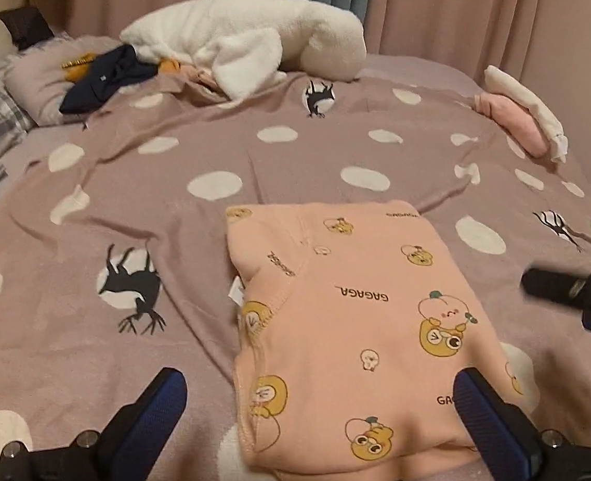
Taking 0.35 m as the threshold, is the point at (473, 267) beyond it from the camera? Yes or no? No
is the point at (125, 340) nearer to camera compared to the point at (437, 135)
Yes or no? Yes
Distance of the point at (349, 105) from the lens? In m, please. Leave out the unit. 0.591
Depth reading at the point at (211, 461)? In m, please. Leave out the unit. 0.131
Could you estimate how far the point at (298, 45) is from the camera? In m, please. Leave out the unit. 0.576
